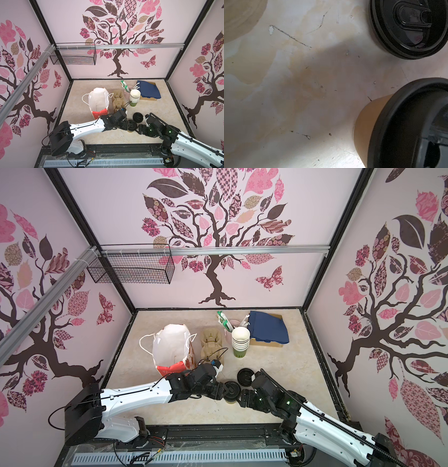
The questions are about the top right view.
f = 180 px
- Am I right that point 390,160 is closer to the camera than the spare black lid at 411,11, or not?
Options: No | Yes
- Yes
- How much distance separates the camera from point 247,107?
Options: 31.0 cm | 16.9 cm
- 16.9 cm
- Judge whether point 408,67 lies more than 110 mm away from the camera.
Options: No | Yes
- Yes
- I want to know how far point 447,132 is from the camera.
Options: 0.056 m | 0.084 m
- 0.084 m
